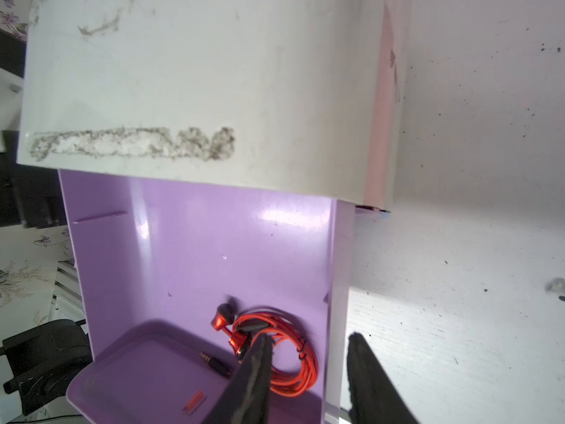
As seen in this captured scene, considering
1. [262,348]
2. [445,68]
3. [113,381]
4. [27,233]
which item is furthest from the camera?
[27,233]

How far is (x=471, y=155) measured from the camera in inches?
8.62

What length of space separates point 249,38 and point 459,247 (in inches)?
9.89

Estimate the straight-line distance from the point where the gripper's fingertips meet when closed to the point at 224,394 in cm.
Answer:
3.7

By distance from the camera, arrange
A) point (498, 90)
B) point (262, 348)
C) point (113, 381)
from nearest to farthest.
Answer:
point (262, 348) < point (113, 381) < point (498, 90)

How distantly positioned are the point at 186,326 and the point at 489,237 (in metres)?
0.288

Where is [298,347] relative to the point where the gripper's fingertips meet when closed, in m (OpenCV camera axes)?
(0.001, 0.030, 0.055)

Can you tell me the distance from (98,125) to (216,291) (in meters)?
0.128

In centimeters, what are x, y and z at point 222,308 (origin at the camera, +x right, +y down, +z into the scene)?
(-4.3, 6.6, 18.0)

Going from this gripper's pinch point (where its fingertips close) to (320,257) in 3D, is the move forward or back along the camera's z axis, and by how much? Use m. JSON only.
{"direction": "forward", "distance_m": 0.045}

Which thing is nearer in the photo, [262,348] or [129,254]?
[262,348]

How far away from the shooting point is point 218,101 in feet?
0.250

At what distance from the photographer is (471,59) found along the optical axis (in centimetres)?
22.4

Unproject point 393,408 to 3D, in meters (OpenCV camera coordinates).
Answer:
(0.028, 0.046, 0.058)

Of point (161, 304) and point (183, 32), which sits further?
point (161, 304)

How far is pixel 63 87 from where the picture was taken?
0.401 ft

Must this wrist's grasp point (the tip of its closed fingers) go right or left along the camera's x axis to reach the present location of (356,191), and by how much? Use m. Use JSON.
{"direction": "right", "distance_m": 0.020}

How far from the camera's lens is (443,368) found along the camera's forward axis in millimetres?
221

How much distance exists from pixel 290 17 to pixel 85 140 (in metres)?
0.101

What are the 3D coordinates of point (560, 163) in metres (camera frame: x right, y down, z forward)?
(0.246, -0.040, 0.187)

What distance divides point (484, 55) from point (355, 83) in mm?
251

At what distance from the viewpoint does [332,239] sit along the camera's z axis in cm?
8.9

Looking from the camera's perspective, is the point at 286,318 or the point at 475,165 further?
the point at 475,165

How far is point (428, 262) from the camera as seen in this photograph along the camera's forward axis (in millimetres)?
232

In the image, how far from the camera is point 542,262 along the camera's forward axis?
189mm

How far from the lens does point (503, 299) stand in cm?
20.1

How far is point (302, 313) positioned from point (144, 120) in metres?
0.128
